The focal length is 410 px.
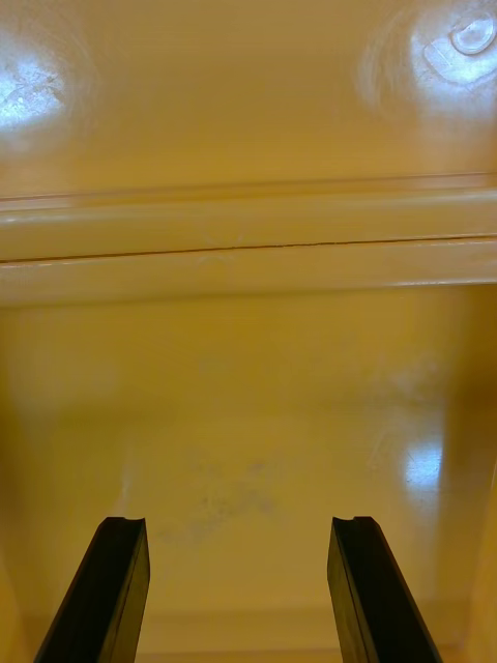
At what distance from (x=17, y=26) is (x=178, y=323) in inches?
5.54

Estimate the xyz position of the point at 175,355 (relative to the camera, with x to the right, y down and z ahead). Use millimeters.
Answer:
(-33, 13, 212)

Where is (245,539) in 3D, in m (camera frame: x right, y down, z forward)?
(0.004, 0.129, 0.251)

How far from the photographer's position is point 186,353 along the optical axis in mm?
212

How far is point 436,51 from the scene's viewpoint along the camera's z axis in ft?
0.55

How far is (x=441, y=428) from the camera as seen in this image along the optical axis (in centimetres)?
22.8

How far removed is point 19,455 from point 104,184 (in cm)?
15.8

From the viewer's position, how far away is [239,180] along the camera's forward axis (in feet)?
0.61

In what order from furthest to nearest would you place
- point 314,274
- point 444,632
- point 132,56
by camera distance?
point 444,632, point 132,56, point 314,274

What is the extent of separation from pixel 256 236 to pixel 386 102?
10.0 centimetres

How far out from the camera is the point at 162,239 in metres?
0.13

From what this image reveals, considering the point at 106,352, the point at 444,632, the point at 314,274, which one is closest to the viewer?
the point at 314,274

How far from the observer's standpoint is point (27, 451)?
0.23 m

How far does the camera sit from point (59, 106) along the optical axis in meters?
0.17

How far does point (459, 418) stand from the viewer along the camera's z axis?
0.742 ft

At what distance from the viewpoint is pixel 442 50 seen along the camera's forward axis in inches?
6.63

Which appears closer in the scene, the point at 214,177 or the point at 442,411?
the point at 214,177

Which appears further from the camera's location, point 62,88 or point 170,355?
point 170,355

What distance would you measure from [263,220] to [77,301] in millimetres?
68

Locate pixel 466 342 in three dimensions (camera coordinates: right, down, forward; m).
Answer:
(0.118, 0.006, 0.212)

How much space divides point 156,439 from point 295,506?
92 millimetres

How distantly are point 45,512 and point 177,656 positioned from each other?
14.6 cm

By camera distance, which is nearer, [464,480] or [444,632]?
[464,480]
